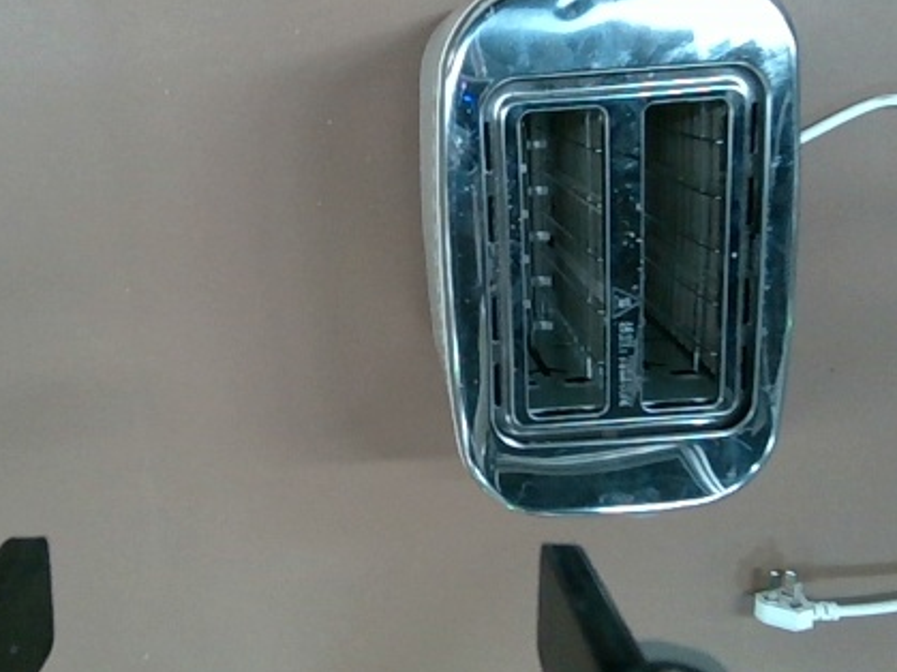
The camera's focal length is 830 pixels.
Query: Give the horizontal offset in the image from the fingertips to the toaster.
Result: Estimate: 0.125 m to the right.
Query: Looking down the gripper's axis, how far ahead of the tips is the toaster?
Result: Still 0.200 m.
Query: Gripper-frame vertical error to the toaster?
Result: Around 0.048 m up, I think.
